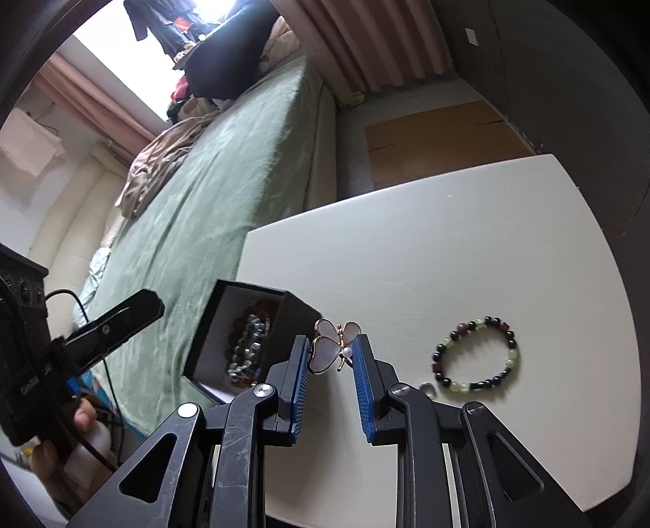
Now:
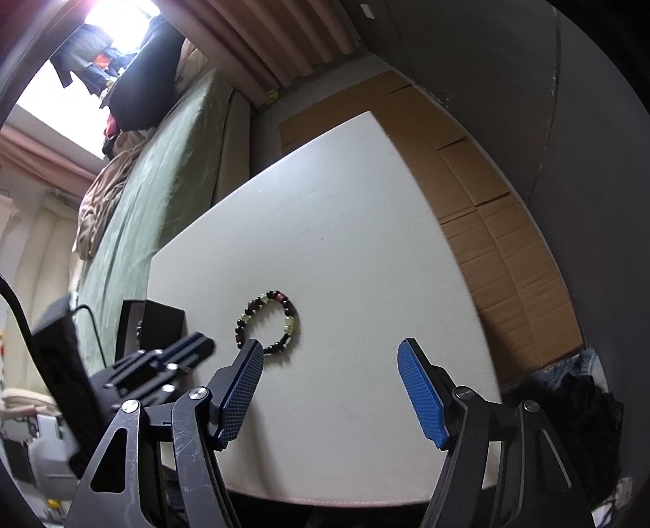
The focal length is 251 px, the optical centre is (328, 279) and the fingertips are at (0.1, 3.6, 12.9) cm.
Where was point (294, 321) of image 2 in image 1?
[516, 355]
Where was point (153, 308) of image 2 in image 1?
[288, 300]
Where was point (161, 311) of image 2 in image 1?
[297, 307]
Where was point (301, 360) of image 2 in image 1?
[518, 399]
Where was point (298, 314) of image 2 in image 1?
[519, 348]
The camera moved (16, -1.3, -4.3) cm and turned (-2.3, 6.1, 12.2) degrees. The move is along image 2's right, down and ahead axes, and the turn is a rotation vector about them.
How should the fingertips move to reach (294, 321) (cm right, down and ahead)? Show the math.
Same point in image 1: (516, 355)
Lens distortion: too large to triangulate
Depth ≈ 20.3 cm
Right of the camera = (x - centre x) × depth / focal length = (294 - 328) × 20.3 / 251 = -2.7 cm
Down from the camera = (y - centre y) × depth / focal length = (321 - 279) × 20.3 / 251 = 3.4 cm
Offset = (right, down, depth) - fingertips = (-2.7, 3.4, 20.3) - (0.1, 3.6, 12.9) = (-2.8, -0.2, 7.4) cm
Between the fingers? no
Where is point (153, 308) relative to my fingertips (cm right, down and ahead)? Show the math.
Same point in image 1: (288, 300)
Lens distortion: too large to triangulate
Depth ≈ 24.2 cm
Right of the camera ≈ -20.7 cm
Down from the camera ≈ 3.4 cm
Offset = (right, down, depth) - fingertips = (-20.7, 3.4, 24.2) - (0.1, 3.6, 12.9) = (-20.8, -0.2, 11.3) cm
Between the fingers? no
